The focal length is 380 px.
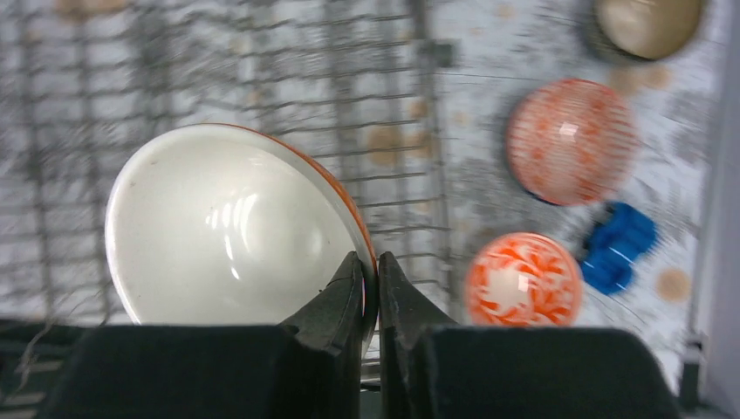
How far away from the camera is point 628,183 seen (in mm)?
426

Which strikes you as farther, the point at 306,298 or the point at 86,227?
the point at 86,227

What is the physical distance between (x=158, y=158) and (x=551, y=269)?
1.205 feet

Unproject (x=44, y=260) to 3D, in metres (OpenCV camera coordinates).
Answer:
(-0.354, 0.050, 0.401)

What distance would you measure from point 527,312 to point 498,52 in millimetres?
286

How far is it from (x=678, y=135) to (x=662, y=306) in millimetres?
197

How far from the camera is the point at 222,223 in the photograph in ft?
0.560

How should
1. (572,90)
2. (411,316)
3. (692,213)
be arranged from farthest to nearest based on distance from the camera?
1. (692,213)
2. (572,90)
3. (411,316)

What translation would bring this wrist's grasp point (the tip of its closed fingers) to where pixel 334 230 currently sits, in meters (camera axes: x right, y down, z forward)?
(-0.016, -0.011, 0.014)

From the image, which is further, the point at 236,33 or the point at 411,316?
the point at 236,33

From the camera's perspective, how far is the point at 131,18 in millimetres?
405

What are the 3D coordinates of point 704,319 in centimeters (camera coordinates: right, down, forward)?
(39.3, 12.6, 44.3)

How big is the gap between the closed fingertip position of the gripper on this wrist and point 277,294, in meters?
0.057

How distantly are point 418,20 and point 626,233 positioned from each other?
31.9 centimetres

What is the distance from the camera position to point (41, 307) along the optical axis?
0.401 meters

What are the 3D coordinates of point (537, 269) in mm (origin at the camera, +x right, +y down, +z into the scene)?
(174, 59, 398)

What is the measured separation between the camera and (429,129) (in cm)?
41.7

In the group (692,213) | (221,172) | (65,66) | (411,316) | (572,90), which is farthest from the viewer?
(692,213)

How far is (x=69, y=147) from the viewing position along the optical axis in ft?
1.320

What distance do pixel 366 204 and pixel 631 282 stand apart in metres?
0.293

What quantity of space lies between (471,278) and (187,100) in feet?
1.176

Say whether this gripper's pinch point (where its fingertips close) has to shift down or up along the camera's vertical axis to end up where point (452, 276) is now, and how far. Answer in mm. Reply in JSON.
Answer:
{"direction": "down", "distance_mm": 51}

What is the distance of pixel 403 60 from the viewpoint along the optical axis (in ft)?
1.364

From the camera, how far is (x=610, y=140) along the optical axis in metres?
0.369

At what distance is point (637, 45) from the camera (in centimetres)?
37.4

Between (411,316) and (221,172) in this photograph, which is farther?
(221,172)

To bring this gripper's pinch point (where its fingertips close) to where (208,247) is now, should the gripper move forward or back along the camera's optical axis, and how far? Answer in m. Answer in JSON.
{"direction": "forward", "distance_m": 0.023}
